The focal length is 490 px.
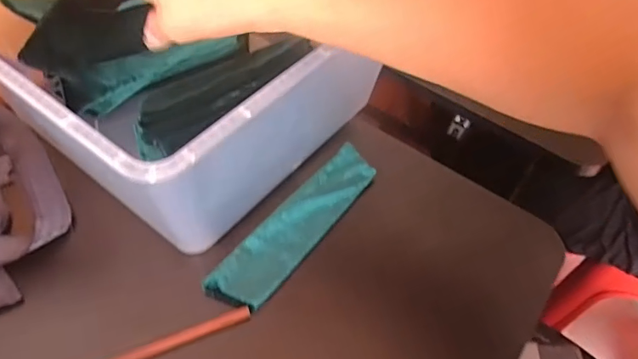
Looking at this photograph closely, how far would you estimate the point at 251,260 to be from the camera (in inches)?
14.93

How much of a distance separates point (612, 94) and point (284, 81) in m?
0.183

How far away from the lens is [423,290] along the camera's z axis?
1.380ft

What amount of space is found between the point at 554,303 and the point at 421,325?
23.98 inches

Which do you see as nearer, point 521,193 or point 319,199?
point 319,199

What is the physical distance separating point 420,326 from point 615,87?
26.2 cm

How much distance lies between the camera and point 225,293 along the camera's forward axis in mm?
365

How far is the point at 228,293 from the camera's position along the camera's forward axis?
365 millimetres

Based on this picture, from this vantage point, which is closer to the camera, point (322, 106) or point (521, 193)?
point (322, 106)

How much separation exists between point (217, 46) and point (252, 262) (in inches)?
9.81

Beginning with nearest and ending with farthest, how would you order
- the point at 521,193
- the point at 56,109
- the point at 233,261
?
the point at 56,109 → the point at 233,261 → the point at 521,193

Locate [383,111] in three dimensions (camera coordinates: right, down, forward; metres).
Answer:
(0.090, -0.094, 0.666)

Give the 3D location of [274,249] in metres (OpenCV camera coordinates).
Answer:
(-0.034, 0.055, 0.385)

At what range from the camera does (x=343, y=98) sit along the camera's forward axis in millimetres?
468

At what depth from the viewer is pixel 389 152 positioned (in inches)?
17.87

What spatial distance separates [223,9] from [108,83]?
202 millimetres

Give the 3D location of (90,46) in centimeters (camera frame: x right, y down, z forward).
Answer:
(-20.8, -12.2, 45.0)

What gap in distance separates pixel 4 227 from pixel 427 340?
13.80 inches

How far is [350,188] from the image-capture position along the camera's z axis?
1.373ft

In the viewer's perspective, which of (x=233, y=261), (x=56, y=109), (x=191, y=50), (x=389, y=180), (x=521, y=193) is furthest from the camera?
(x=521, y=193)

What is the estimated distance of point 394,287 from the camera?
0.431 meters

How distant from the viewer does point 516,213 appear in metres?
0.415

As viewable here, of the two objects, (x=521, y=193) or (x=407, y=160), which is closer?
(x=407, y=160)
